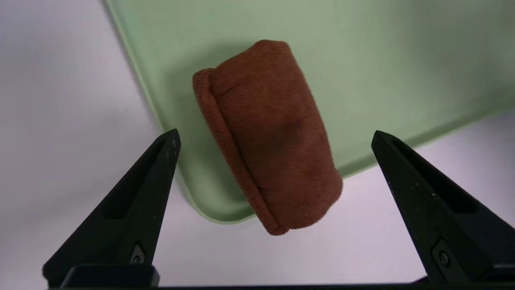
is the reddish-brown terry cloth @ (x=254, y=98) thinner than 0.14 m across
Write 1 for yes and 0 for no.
1
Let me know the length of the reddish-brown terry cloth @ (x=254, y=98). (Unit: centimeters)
~12.1 cm
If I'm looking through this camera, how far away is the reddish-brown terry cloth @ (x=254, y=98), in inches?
~6.3 in
